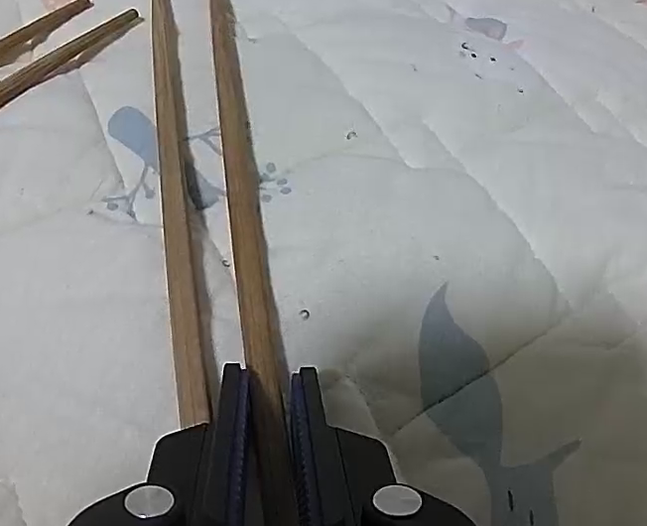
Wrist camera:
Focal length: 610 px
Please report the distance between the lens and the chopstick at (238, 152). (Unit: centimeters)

16.8 centimeters

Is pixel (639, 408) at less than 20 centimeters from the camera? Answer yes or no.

yes

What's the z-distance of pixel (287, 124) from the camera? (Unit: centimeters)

18.1 centimeters

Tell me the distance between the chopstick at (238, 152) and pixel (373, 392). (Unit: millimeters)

77 millimeters

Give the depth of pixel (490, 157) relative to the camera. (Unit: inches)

7.3 inches

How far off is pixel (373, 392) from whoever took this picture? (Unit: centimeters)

13.2 centimeters

